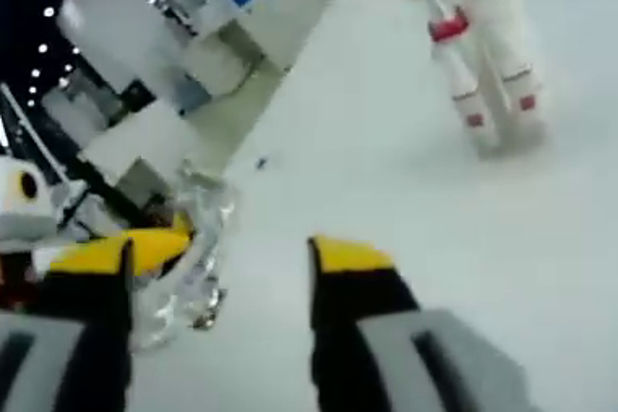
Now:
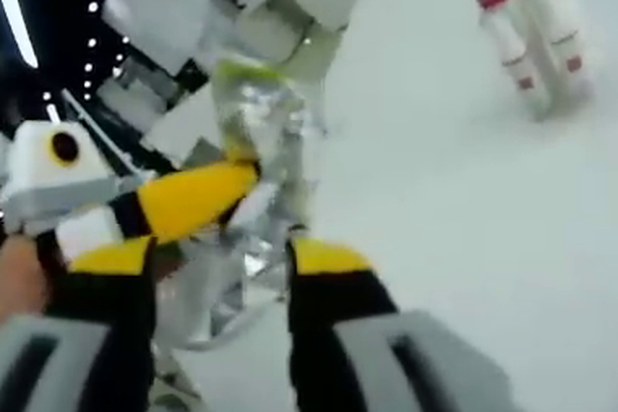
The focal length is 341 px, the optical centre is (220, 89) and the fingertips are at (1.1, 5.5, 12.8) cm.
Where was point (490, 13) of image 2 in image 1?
[443, 47]
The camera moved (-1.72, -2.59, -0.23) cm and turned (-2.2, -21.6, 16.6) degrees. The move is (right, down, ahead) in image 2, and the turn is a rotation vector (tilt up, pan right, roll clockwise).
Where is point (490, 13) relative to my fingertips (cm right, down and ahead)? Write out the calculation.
Match in image 1: (443, 47)
Lens distortion: too large to triangulate
Depth ≈ 20.5 cm
Right of the camera ≈ 21.8 cm
Down from the camera ≈ -6.1 cm
Offset = (right, down, depth) - fingertips = (21.8, -6.1, 20.5) - (1.1, 5.5, 12.8) = (20.7, -11.6, 7.7) cm
Between the fingers? no
